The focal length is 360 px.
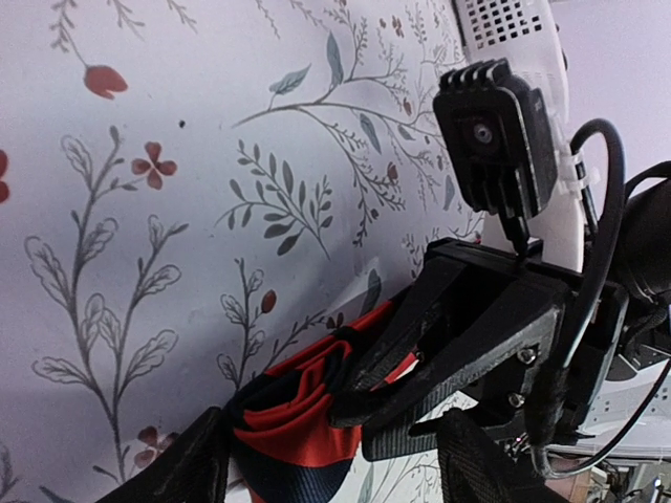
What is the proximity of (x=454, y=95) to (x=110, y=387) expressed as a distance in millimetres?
131

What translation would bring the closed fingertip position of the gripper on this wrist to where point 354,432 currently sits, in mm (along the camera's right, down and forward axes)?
(7, 11, 17)

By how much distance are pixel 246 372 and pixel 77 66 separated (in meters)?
0.100

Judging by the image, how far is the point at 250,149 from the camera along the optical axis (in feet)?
0.359

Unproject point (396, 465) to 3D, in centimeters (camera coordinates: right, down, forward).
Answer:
(3.9, 13.2, 18.6)

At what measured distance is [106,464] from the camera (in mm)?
66

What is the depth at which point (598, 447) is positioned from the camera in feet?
1.917

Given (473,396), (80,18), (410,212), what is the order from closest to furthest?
1. (80,18)
2. (473,396)
3. (410,212)

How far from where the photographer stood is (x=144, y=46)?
7.8 centimetres

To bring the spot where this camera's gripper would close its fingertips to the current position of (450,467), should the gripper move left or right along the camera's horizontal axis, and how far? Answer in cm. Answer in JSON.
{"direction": "right", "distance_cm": 3.2}

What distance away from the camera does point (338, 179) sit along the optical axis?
5.74 inches

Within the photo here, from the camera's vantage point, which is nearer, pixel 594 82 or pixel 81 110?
pixel 81 110

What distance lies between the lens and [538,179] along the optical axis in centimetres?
10.3

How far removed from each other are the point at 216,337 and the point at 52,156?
0.216 ft

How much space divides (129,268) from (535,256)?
15.1 cm

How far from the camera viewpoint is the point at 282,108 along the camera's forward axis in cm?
12.1

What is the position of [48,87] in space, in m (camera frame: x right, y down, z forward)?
(-0.066, -0.037, 0.059)

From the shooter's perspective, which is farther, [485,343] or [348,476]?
[348,476]

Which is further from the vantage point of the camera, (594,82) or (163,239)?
(594,82)

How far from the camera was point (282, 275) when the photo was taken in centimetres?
11.9

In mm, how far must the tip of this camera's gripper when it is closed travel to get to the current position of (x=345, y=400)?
12

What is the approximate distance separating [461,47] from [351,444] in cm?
38.7

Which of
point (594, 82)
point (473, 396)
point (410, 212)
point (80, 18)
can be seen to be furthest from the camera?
point (594, 82)

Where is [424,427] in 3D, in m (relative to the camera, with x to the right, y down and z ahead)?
(0.031, 0.061, 0.107)

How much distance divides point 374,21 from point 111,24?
0.156 metres

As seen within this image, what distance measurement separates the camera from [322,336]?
13.5 cm

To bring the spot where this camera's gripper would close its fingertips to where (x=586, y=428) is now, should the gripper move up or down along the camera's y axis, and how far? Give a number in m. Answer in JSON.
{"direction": "down", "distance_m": 0.220}
